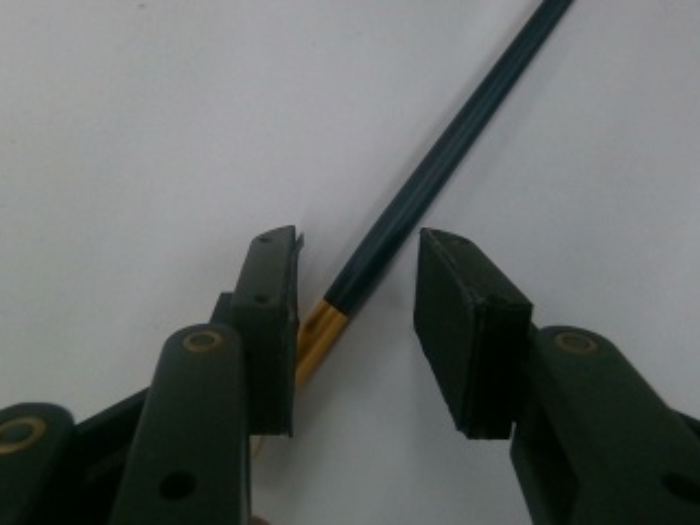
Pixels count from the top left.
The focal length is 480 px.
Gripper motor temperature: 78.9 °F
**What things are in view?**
Gripper jaws, a thin stick, a pale surface

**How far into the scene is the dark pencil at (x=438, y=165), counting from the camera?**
Approx. 0.115 metres

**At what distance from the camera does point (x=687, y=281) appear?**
Approx. 0.119 metres

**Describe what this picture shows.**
A black two-jawed gripper is open over a pale surface, with a thin dark stick that has a gold-coloured section lying between and beneath its jaws.

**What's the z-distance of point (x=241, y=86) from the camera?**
Approx. 0.117 metres

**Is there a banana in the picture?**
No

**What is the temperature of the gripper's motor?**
The gripper's motor temperature is 78.9 °F.

